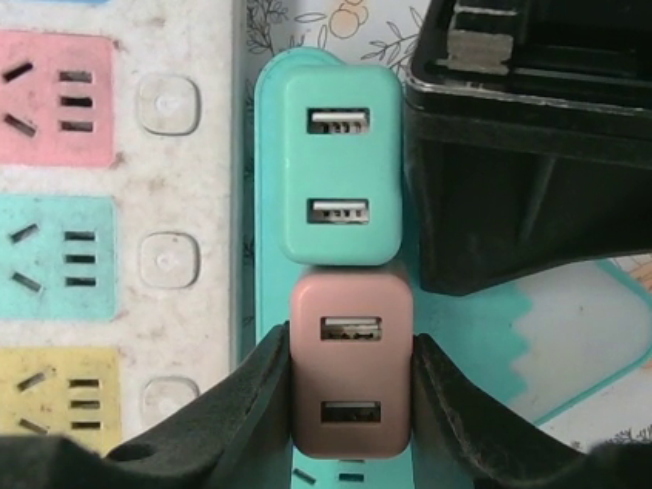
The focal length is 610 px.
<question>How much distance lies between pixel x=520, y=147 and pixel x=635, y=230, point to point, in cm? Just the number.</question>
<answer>4</answer>
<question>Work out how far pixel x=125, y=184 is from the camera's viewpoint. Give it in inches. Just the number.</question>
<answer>7</answer>
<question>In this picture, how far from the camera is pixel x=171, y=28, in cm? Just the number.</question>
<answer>16</answer>
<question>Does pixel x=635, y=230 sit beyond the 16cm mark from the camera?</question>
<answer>No</answer>
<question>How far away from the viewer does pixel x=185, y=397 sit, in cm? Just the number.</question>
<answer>17</answer>
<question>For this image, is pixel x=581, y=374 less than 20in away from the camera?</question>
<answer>Yes</answer>
